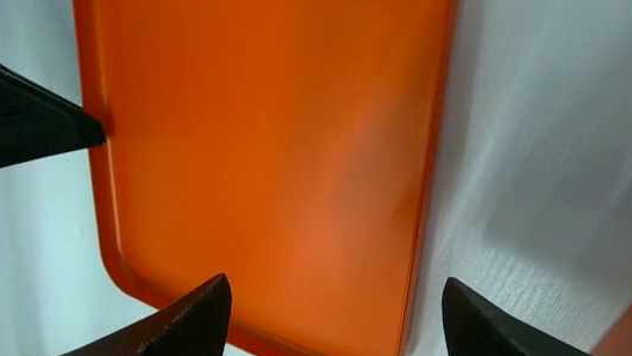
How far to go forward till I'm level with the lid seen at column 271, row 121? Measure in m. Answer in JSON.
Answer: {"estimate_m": 0.075}
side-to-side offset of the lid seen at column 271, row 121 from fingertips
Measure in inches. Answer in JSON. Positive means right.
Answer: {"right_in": -1.1}
